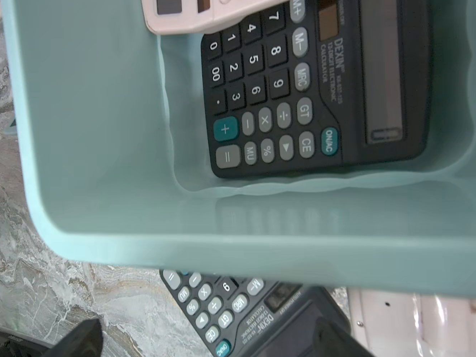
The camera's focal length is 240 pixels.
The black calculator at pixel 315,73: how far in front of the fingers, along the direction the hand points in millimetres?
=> 114
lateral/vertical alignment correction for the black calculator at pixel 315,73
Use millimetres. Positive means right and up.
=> (69, 83)
